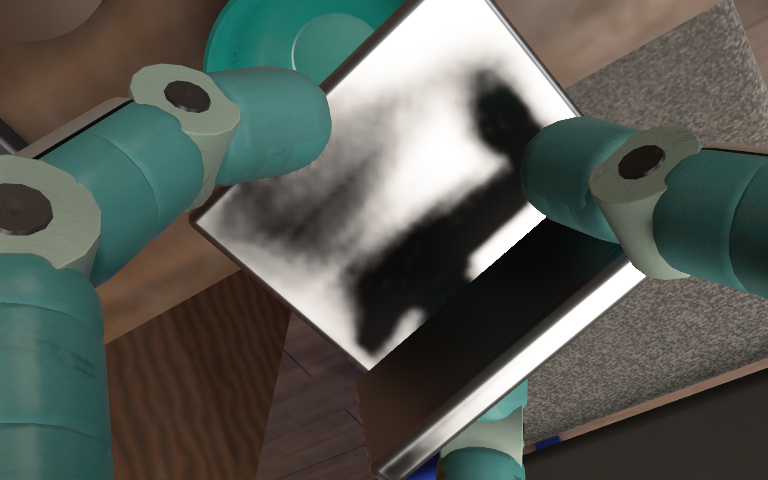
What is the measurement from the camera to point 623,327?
0.780 meters

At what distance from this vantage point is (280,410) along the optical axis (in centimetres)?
162.2

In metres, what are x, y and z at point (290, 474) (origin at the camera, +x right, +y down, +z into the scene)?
(-0.240, 0.601, 1.769)

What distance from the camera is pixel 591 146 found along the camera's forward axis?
106 millimetres

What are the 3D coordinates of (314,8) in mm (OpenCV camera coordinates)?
(-31, -104, 311)

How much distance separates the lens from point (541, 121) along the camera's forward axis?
13.7 cm

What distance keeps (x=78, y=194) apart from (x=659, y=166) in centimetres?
7.4

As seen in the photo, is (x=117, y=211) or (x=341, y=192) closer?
(x=117, y=211)

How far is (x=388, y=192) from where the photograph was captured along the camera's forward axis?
0.453 feet

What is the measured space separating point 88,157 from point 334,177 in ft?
0.192

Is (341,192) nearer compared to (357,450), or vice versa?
(341,192)

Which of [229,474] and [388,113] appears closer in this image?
[388,113]

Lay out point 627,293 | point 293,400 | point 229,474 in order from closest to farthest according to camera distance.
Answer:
point 627,293
point 229,474
point 293,400

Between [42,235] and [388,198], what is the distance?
0.250 feet

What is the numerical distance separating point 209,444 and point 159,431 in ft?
0.324

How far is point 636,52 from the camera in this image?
59.2cm

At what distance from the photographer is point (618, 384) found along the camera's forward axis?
2.741 ft

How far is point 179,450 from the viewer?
1001 millimetres

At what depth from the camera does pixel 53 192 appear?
7.7 cm

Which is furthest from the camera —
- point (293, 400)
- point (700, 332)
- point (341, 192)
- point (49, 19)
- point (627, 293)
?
point (293, 400)

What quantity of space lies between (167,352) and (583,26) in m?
0.905

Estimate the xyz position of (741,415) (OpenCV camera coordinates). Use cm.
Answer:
(39.3, 19.3, 75.8)

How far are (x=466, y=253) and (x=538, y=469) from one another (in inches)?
31.07
